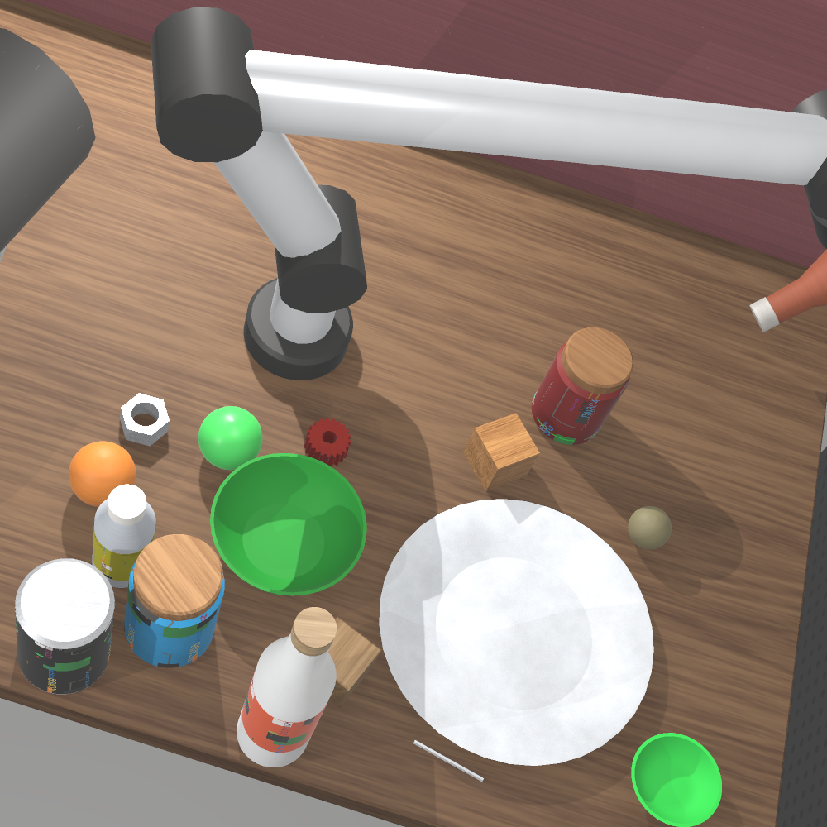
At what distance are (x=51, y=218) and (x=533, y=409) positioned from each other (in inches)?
19.57

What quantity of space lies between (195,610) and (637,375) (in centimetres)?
55.1

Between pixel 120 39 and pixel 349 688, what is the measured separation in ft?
2.47

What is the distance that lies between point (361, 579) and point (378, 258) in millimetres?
350

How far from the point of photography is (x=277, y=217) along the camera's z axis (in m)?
1.21

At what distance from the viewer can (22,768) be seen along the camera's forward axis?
196.0cm

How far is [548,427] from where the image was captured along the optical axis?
4.653 feet

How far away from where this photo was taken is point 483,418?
4.693 ft

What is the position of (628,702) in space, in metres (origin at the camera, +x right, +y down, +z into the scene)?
(0.186, 0.250, 1.298)

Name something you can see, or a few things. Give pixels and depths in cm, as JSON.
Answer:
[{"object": "nut", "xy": [147, 408], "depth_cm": 134.9}, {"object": "can", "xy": [64, 625], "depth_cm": 112.9}]

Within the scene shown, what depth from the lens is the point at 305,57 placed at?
111.8cm

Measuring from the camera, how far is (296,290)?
1.29m

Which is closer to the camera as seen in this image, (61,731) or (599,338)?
(599,338)

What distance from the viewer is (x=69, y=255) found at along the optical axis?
56.10 inches

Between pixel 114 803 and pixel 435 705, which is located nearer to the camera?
pixel 435 705

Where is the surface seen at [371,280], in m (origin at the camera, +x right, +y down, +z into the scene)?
(-0.041, -0.131, 1.484)

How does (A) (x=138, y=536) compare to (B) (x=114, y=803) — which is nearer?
(A) (x=138, y=536)

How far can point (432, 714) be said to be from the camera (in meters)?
1.25
